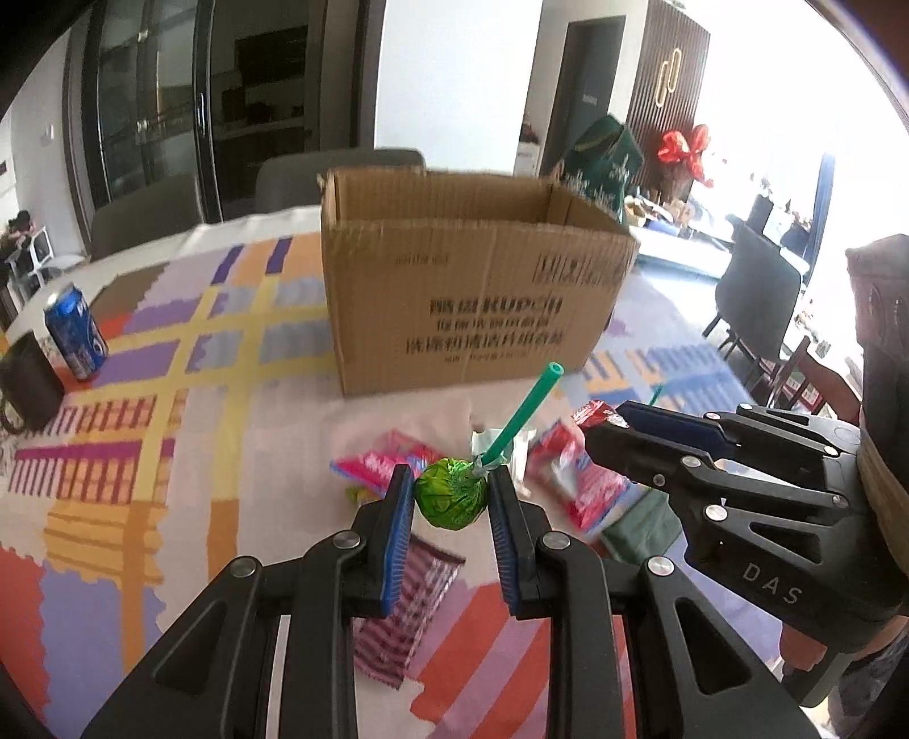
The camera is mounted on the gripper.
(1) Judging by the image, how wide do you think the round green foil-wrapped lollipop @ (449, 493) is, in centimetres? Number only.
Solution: 2.2
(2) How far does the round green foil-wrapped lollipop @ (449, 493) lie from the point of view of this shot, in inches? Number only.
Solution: 4.4
